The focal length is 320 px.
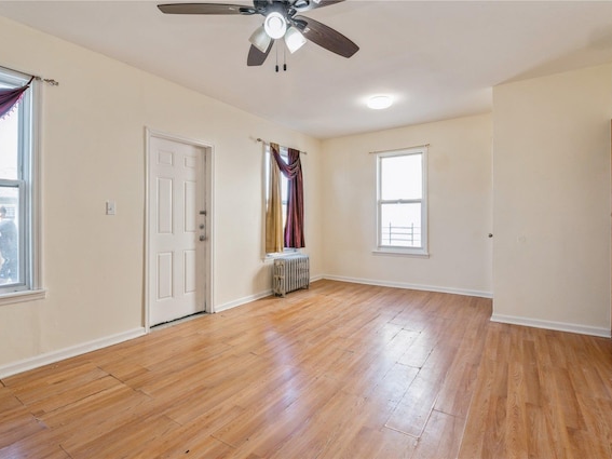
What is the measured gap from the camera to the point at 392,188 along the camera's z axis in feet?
18.3

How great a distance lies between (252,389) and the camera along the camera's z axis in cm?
223

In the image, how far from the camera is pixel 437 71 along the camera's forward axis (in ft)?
10.8

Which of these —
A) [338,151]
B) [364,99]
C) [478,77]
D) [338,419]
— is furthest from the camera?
[338,151]

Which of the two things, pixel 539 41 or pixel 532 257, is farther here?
pixel 532 257

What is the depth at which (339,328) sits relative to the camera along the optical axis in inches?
135

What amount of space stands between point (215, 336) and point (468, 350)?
2.42 m

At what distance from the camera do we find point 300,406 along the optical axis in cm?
202

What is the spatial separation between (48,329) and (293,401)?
7.03 ft

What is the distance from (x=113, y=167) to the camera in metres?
3.06

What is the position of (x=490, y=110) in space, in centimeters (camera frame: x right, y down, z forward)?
(264, -169, 452)

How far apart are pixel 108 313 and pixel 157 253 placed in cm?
76

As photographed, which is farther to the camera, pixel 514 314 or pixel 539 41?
pixel 514 314

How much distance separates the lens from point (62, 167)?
272 cm

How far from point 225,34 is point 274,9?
0.88 metres

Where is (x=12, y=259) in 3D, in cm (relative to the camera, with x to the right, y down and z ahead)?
(-233, 24, 255)

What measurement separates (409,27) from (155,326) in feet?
12.4

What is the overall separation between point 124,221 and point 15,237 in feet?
2.65

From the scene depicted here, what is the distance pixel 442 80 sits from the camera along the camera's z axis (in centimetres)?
351

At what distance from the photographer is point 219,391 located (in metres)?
2.20

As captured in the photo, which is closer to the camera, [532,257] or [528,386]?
[528,386]

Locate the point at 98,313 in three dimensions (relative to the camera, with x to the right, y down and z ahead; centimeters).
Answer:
(-192, 78, 296)

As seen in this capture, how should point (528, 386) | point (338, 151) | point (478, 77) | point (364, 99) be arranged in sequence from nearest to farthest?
point (528, 386) < point (478, 77) < point (364, 99) < point (338, 151)
